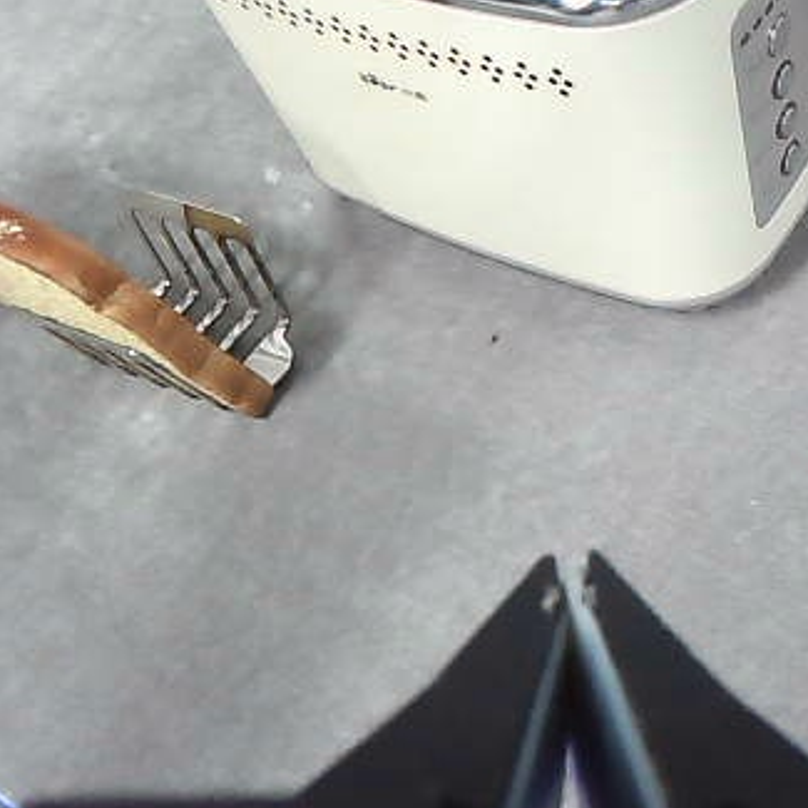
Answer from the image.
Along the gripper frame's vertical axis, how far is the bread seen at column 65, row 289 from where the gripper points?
Down 4.1 centimetres.
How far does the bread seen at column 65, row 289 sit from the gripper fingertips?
31.3 centimetres.
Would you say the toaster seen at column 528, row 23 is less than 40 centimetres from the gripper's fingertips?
Yes.
